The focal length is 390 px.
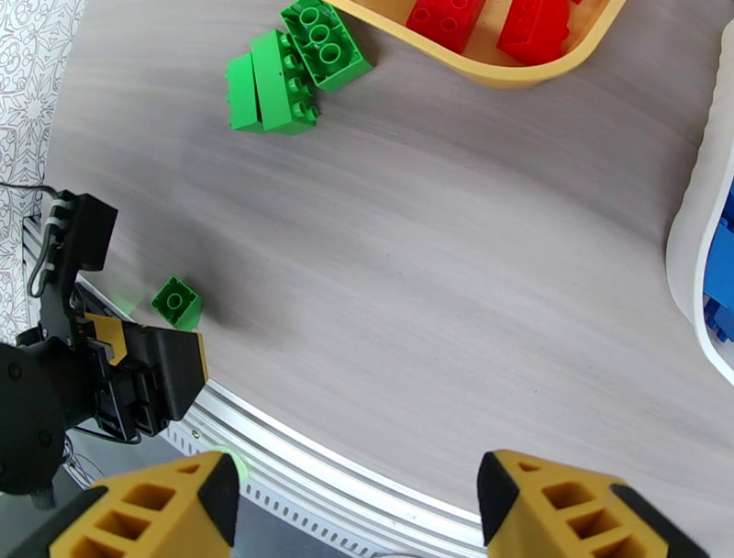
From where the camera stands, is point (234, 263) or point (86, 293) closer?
point (234, 263)

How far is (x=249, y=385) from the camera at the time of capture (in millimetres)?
295

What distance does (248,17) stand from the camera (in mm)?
220

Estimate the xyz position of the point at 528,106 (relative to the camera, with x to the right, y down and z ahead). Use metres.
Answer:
(0.090, -0.098, 0.182)

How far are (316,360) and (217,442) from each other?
16.1 cm

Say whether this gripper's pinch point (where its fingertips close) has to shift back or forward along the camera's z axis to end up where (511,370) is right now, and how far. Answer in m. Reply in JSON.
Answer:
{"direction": "forward", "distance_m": 0.131}

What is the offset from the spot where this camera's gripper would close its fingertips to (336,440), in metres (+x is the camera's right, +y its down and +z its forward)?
(-0.024, 0.071, 0.190)

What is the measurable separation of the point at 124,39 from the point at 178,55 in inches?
4.22

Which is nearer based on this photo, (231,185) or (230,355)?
(231,185)

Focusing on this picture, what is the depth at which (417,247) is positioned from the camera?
0.224 meters

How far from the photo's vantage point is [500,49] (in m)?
0.168

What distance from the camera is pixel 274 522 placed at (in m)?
0.339

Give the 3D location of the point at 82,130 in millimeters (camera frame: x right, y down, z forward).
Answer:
(-314, -170, 310)

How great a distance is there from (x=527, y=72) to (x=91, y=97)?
16.41 inches

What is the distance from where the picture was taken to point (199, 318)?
0.296 metres

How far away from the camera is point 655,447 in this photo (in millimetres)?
194

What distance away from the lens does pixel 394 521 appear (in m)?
0.284

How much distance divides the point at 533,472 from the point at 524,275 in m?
0.150

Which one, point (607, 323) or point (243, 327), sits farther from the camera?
point (243, 327)

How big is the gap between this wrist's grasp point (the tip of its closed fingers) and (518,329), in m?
0.154

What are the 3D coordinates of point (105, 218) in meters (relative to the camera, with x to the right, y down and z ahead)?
(-0.162, -0.041, 0.198)

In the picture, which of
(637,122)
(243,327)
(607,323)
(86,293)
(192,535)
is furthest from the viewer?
(86,293)

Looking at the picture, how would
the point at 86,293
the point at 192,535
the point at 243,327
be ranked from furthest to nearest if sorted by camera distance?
the point at 86,293, the point at 243,327, the point at 192,535

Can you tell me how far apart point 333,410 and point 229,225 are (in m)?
0.153

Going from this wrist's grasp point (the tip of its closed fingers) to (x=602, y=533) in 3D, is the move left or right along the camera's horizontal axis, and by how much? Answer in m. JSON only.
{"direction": "right", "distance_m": 0.041}

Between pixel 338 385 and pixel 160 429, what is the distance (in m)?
0.127

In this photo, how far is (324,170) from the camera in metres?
0.231
